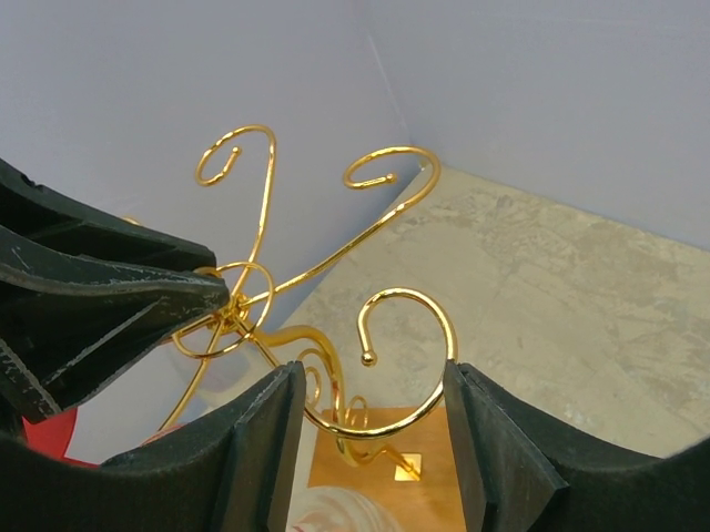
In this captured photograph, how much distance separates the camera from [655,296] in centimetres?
47.0

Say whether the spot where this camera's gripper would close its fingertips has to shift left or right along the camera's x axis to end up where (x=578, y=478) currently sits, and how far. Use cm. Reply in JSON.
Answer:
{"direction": "right", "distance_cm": 1.7}

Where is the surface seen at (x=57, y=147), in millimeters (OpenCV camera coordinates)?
(-265, -105, 443)

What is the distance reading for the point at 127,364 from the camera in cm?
19.8

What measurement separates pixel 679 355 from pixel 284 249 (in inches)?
18.22

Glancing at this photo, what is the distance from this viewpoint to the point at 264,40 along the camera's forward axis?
20.65 inches

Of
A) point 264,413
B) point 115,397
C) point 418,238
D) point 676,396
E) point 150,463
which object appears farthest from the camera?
point 418,238

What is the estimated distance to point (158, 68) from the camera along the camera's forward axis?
18.50 inches

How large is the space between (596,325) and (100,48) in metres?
0.54

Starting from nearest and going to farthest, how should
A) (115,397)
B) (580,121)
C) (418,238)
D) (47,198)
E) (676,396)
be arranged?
(47,198), (676,396), (580,121), (115,397), (418,238)

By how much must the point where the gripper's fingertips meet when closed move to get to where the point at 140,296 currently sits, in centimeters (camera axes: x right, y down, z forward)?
(-8.7, -1.7, 3.7)

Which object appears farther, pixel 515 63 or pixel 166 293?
pixel 515 63

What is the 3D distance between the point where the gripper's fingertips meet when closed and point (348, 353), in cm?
44.1

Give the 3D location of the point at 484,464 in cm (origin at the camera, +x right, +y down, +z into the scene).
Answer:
(2.5, 3.9, 9.2)

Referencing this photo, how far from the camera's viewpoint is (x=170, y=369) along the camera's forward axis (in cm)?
59.8

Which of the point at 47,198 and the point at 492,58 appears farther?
the point at 492,58

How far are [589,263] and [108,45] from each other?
0.52m

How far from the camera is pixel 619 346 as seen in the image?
45.6cm

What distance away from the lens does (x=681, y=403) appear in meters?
0.41

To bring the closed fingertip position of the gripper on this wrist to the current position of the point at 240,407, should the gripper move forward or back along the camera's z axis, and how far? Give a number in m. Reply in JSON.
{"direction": "back", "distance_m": 0.048}

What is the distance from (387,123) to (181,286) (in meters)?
0.55

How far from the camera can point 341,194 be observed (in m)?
0.68

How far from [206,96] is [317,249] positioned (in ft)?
0.83

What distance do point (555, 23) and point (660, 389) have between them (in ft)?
1.12

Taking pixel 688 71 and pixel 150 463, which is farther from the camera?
pixel 688 71

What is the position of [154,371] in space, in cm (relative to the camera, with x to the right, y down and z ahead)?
(-23.8, 12.7, 58.5)

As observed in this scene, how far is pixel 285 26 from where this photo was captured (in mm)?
534
